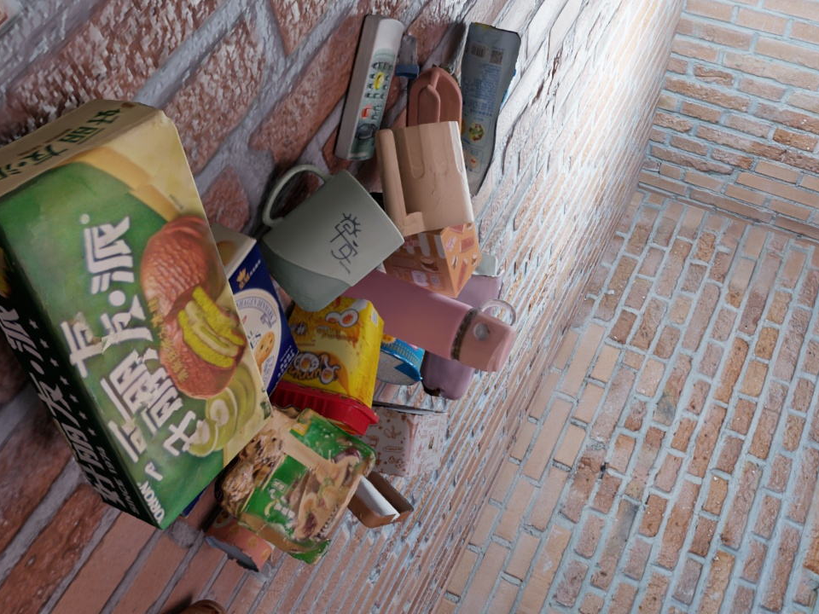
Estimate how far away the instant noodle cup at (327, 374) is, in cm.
79.4
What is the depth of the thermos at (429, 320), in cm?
88.4
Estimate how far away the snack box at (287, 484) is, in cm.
74.0
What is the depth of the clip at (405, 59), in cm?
77.8
